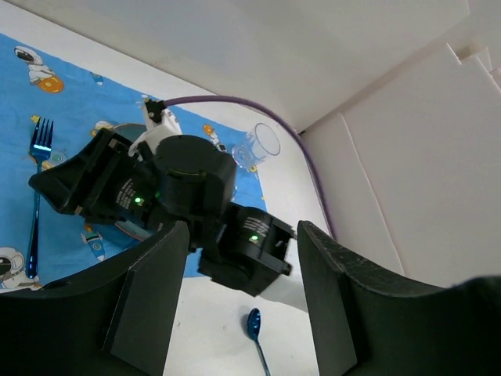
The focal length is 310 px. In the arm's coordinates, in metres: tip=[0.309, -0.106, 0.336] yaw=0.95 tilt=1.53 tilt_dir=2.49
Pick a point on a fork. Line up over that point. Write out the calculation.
Fork: pixel (41, 144)
Spot straight below the gripper: (44, 331)
Gap right in the image ~ -0.089 m
Gap up in the image ~ 0.223 m
Image right, in the arm's axes = (cos(yaw), sin(yaw)) = (cos(0.95), sin(0.95)) = (0.582, 0.813)
Image up, in the arm's axes = (-sin(yaw), cos(yaw)) = (-0.813, 0.582)
Move = gap right * image right + gap up * image up = -0.089 * (0.582, 0.813) + 0.223 * (-0.813, 0.582) = (-0.233, 0.057) m
Target = tip + move = (0.309, -0.106) + (-0.233, 0.057) = (0.076, -0.049) m
Distance to move = sqrt((-0.233)**2 + 0.057**2) = 0.240 m
Already lined up (within 0.02 m)? 0.240 >= 0.02, so no
